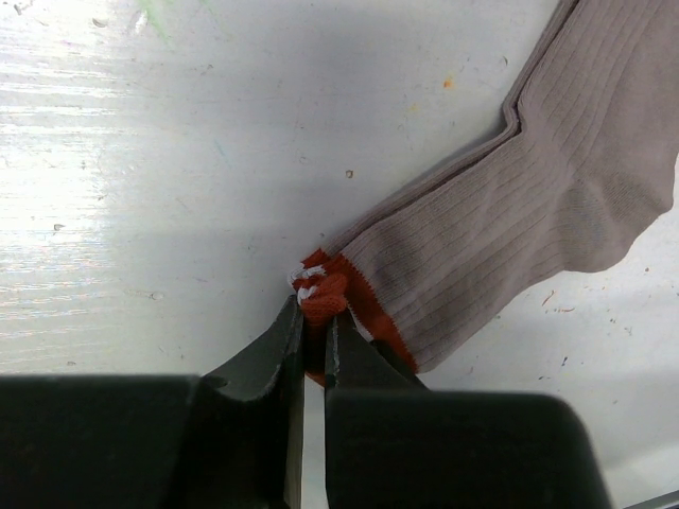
(1) From the camera, how far is the spot at [544, 310]?
Solution: Approx. 20.1cm.
(2) The spot at [519, 87] and the spot at [333, 372]: which one is nearer to the camera?
Solution: The spot at [333, 372].
(3) I want to know how far the spot at [663, 162] is from the camera.
Solution: Approx. 17.5cm.
